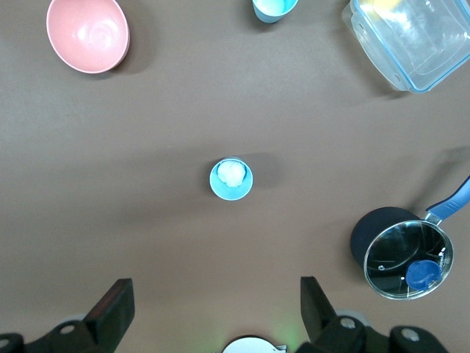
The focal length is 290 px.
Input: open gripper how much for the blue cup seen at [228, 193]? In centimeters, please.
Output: ~8.3 centimeters
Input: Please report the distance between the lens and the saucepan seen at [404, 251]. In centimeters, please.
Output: ~57.1 centimeters
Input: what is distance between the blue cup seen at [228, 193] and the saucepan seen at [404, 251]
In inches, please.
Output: ~14.8 inches
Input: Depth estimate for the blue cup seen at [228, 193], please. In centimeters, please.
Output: ~55.6 centimeters
